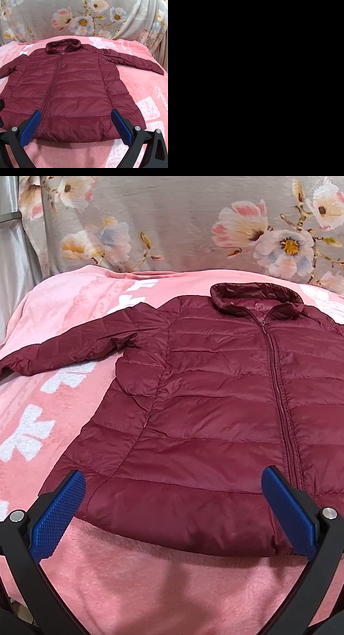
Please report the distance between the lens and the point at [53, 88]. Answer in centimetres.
25.9 cm

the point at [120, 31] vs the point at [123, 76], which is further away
the point at [120, 31]

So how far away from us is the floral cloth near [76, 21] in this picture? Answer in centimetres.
56.6 cm

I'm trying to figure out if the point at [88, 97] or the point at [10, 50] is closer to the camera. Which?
the point at [88, 97]

